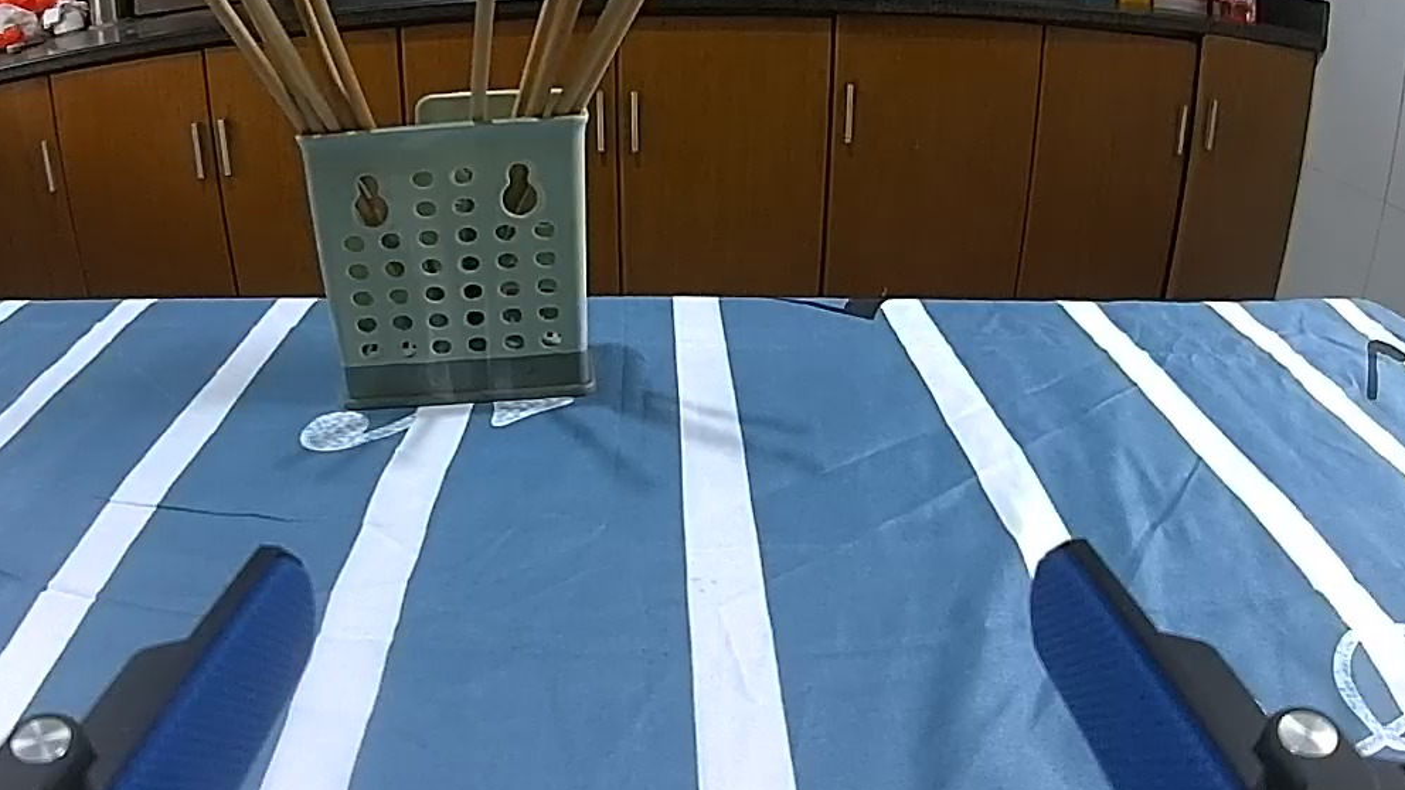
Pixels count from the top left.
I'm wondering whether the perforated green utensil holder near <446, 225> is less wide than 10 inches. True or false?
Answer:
True.
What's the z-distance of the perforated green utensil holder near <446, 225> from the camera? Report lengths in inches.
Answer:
15.5
